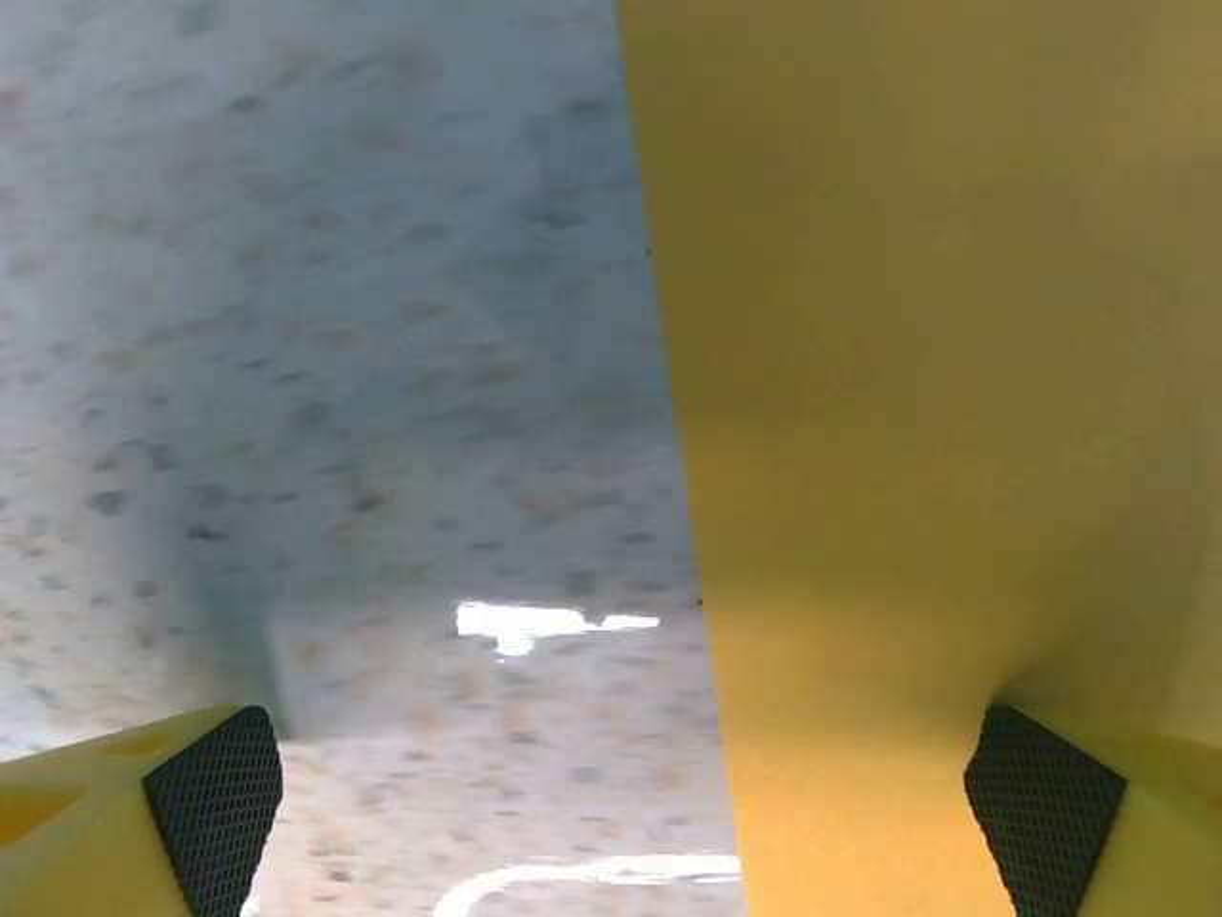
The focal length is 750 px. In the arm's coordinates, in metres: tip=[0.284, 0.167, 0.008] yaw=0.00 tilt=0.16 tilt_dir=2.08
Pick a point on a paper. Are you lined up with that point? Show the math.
Paper: pixel (898, 383)
Going straight down, the gripper lands at: (625, 736)
Offset right in the image ≈ 0.029 m
Offset up in the image ≈ 0.045 m
Image right, in the arm's axes = (cos(yaw), sin(yaw)) = (cos(0.00), sin(0.00)) = (1.000, 0.000)
Image up, in the arm's axes = (-sin(yaw), cos(yaw)) = (0.000, 1.000)
Move = offset right × image right + offset up × image up = 0.029 × (1.000, 0.000) + 0.045 × (0.000, 1.000) = (0.029, 0.045) m
New position = tip + move = (0.284, 0.167) + (0.029, 0.045) = (0.313, 0.212) m
Distance to move = √(0.029² + 0.045²) = 0.054 m
Lined up (within 0.02 m)? 0.054 ≥ 0.02, so no
